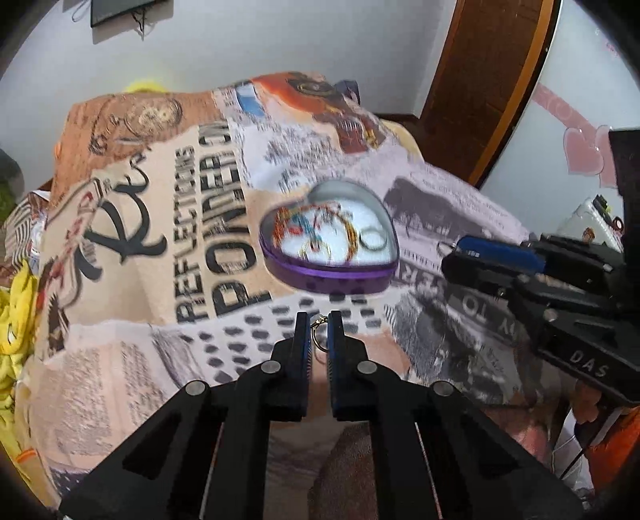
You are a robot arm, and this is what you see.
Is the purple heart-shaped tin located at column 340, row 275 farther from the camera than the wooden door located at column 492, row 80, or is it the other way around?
wooden door
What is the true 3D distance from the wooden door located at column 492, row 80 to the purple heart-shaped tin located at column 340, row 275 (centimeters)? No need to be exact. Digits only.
195
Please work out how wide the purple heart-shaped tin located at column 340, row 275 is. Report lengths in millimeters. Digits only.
98
